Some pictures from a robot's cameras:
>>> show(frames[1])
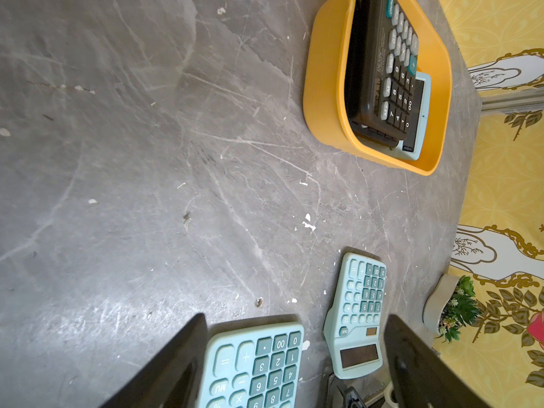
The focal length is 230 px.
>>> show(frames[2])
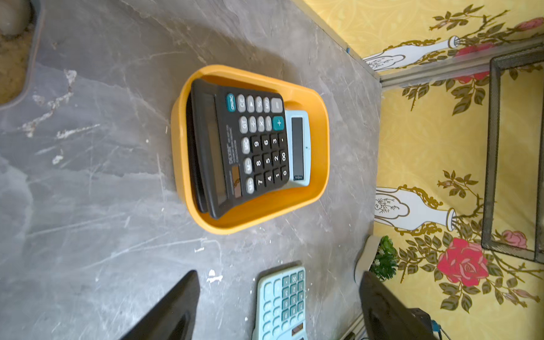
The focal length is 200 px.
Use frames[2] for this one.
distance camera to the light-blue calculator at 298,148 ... 13.1 inches
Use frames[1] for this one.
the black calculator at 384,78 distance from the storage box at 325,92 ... 2.7 inches
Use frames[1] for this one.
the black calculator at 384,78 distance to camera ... 8.4 inches
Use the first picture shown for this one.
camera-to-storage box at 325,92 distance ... 7.8 inches
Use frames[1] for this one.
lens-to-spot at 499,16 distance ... 16.3 inches
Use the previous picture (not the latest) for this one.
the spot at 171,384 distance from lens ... 3.0 inches
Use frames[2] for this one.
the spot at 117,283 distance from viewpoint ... 8.2 inches
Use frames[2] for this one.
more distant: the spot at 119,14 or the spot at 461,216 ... The spot at 461,216
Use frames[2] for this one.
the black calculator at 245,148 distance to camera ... 8.9 inches
